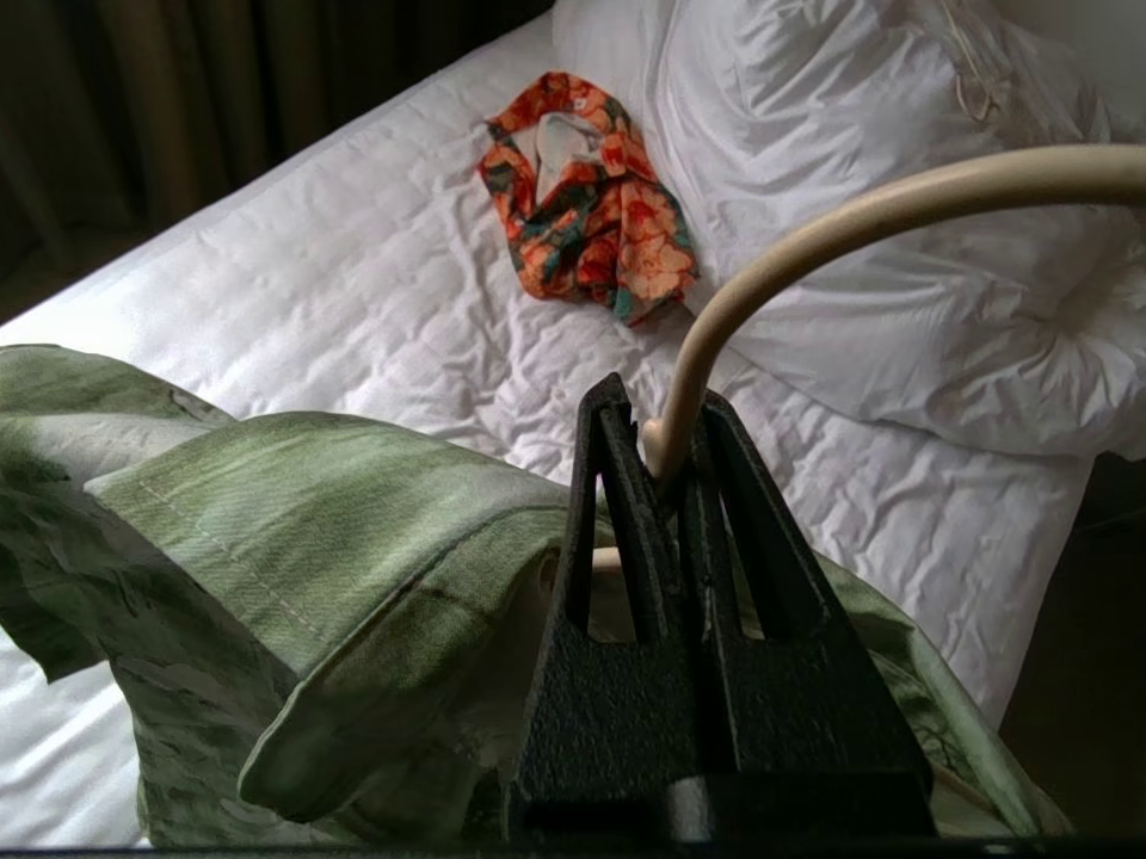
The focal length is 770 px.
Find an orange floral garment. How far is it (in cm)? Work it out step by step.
Position in the image: (601, 242)
Edges: (509, 241), (651, 166)
Size in the image = √((651 − 509)² + (241 − 166)²) = 161 px
Actual size ≈ 22.6 cm
Depth = focal length × actual size ÷ size in the image = 770 × 22.6 ÷ 161 = 108.1 cm
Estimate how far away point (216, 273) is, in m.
0.957
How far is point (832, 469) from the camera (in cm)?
101.0
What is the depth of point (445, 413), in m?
0.935
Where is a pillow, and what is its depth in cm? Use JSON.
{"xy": [993, 332], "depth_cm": 97.7}
